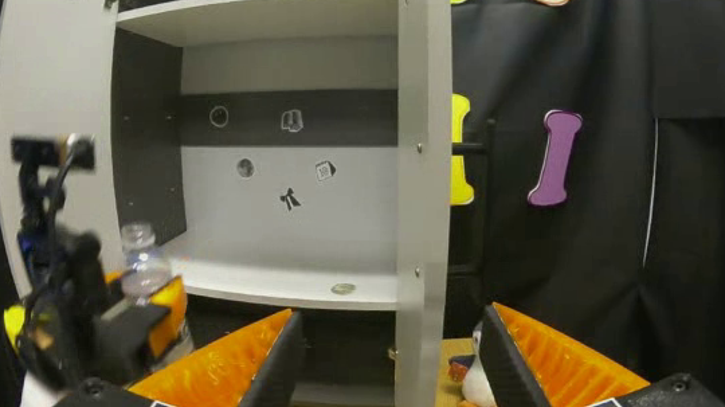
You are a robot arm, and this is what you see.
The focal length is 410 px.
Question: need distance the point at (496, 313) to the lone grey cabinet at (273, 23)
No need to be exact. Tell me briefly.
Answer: ~63 cm

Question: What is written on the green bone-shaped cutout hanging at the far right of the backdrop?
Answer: The bone-shaped cutout on the right is purple, not green, and it has no visible writing.

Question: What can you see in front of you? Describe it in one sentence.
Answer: I see an open white and dark cabinet with small stickers on its back panel, bone-shaped cutouts on a black backdrop to the right, and another gripper holding a clear bottle on the left.

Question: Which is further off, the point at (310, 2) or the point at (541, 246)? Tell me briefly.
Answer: the point at (541, 246)

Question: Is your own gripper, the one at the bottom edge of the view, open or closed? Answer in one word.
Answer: Open

